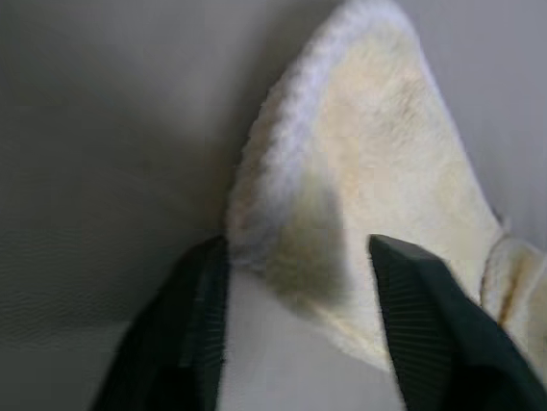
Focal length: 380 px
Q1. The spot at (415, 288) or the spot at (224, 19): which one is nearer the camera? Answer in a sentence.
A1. It looks like the spot at (415, 288) is nearer.

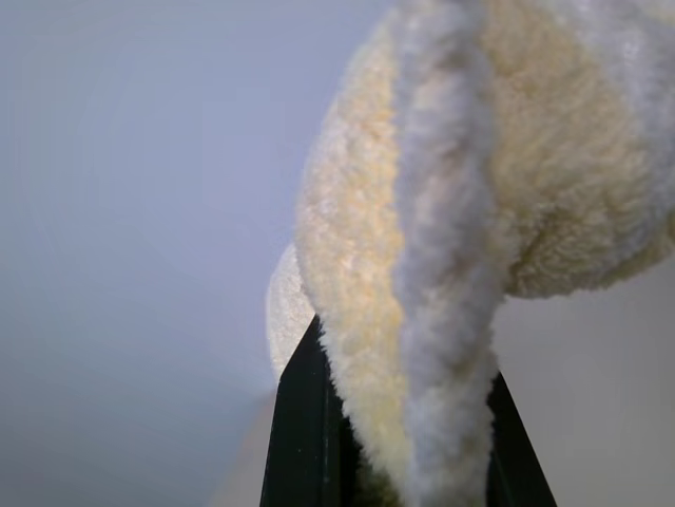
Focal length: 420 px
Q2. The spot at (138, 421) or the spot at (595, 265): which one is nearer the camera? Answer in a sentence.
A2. It looks like the spot at (595, 265) is nearer.

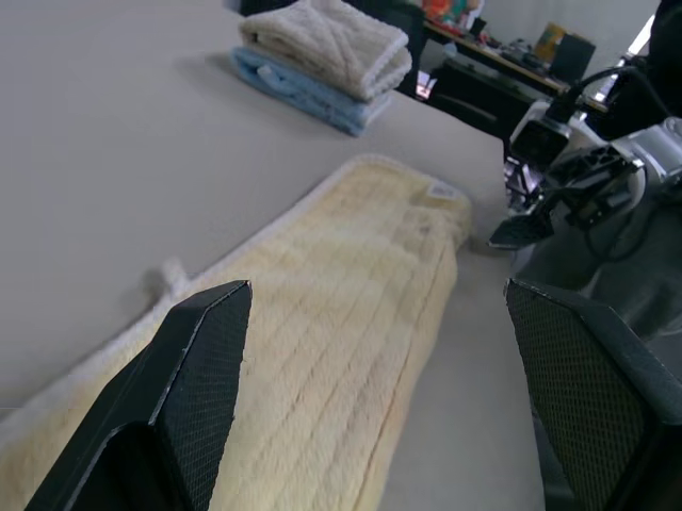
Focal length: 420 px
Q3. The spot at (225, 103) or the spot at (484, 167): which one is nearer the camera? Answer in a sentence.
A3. It looks like the spot at (225, 103) is nearer.

